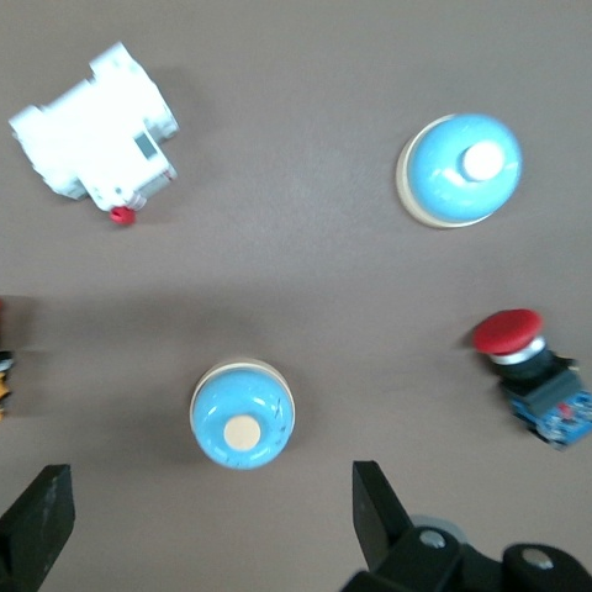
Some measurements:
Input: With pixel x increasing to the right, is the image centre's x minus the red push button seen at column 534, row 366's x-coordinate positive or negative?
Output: negative
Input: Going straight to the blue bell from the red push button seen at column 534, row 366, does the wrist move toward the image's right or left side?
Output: left
